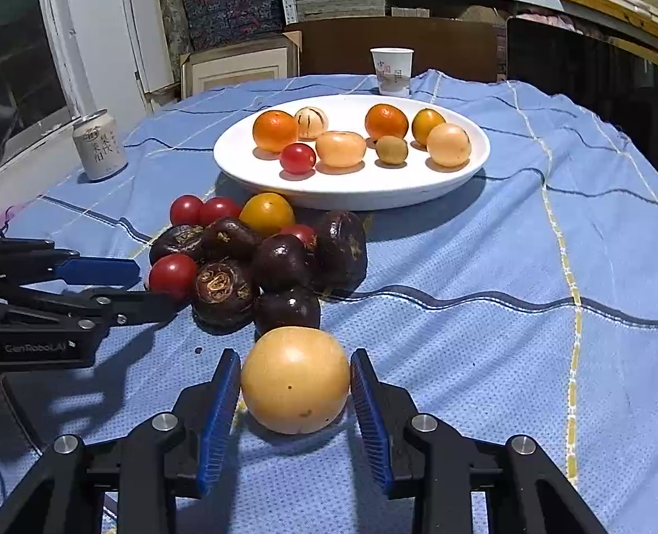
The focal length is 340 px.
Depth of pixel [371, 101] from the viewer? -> 39.0 centimetres
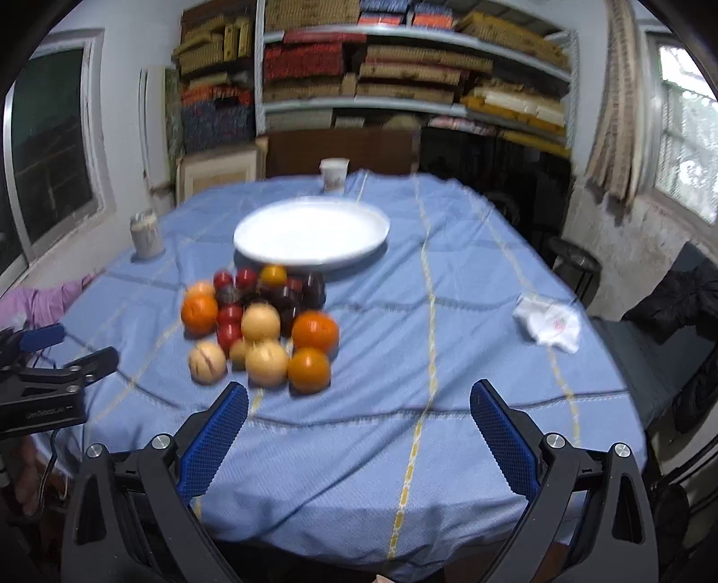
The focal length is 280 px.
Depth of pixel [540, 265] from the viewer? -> 40.1 centimetres
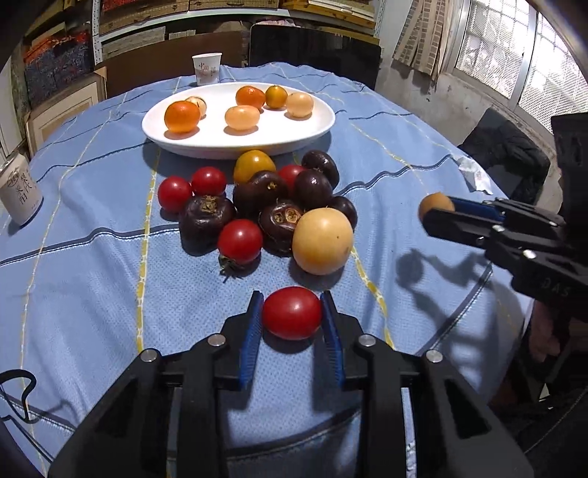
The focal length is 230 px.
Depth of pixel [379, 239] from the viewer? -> 18.0 centimetres
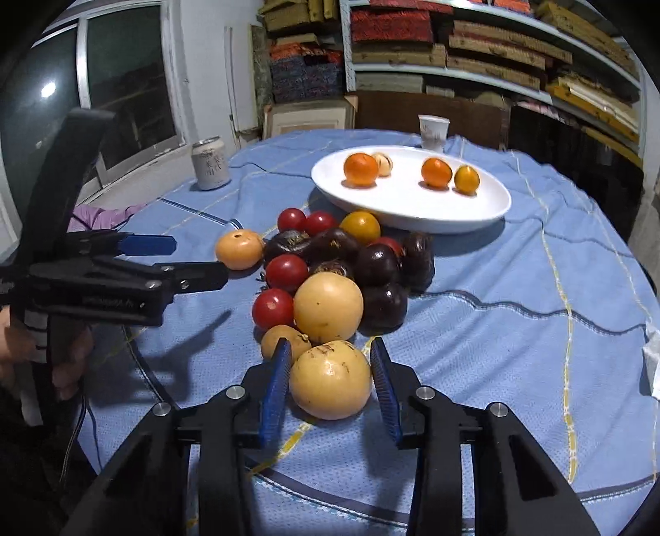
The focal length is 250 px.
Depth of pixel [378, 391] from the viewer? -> 10.0 centimetres
